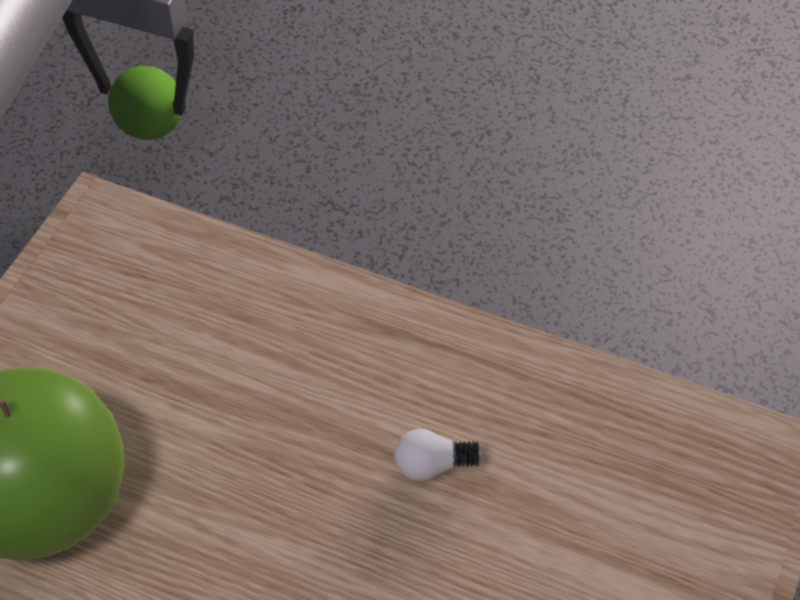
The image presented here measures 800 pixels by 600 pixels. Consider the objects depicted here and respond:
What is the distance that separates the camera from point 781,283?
1.539 meters

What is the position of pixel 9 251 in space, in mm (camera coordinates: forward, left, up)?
(1551, 432, 54)

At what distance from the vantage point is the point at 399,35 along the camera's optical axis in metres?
1.772

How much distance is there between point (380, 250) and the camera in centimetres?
155.9

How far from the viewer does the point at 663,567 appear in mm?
588

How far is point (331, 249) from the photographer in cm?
155.9

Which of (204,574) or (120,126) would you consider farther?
(120,126)

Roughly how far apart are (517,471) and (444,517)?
1.57 inches

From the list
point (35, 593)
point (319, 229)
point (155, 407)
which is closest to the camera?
point (35, 593)

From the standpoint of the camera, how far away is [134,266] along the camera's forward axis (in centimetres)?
68.2

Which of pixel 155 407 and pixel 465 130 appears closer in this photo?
pixel 155 407

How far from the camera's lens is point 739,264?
5.098 feet

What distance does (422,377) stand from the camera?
0.645m

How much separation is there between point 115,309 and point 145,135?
2.707ft

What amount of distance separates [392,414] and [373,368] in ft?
0.087

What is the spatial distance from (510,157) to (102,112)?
0.491 metres

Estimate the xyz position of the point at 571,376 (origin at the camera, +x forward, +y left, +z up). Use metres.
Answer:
(0.646, -0.079, -0.035)

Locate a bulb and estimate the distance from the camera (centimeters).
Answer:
[433, 454], 59.7 centimeters
